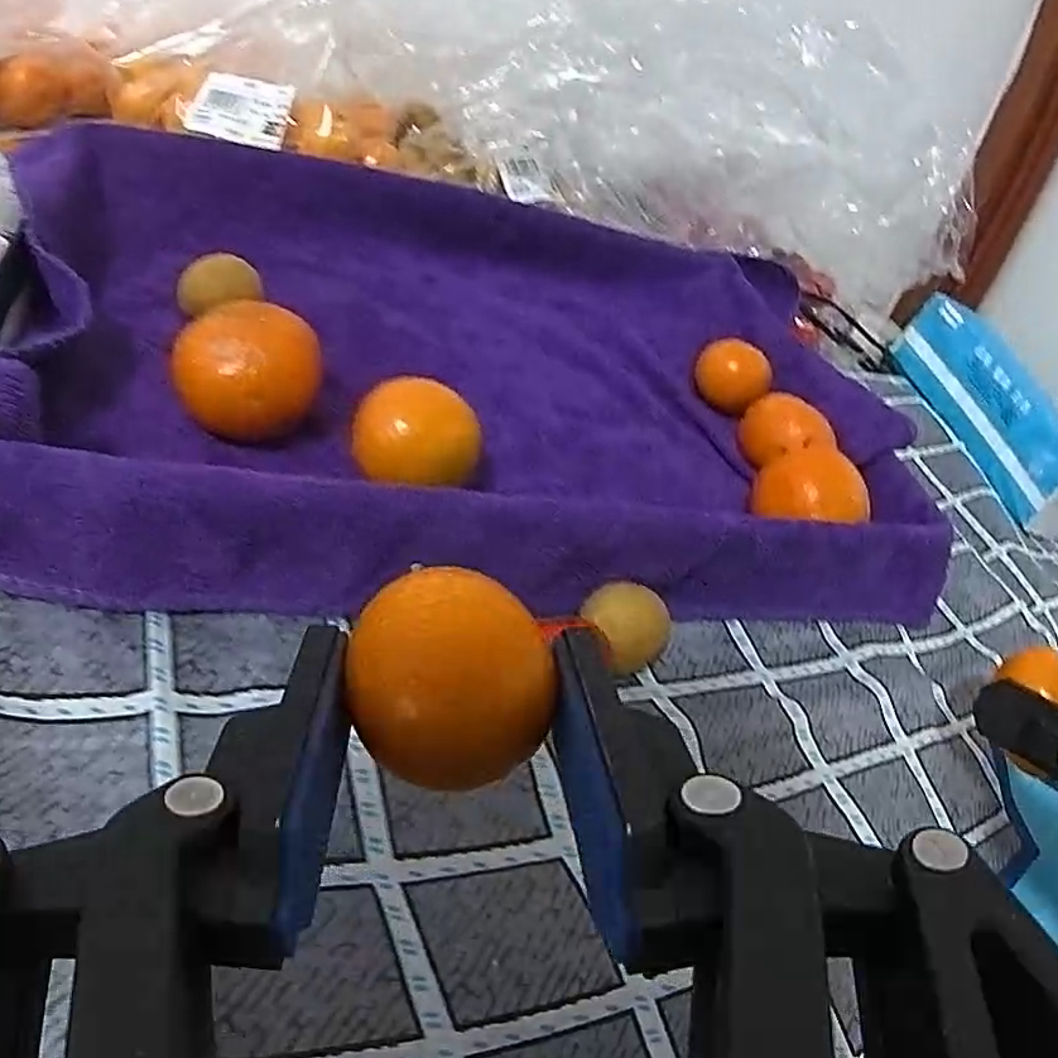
**Question:** With sorted(objs, key=lambda o: -o.x), would the purple towel seen at (51, 467) appear after or before a detection at the image's centre column?
**Answer:** after

**Question:** Would the purple towel seen at (51, 467) be cut away before the middle if you cropped the photo bit by bit from its right side?
**Answer:** no

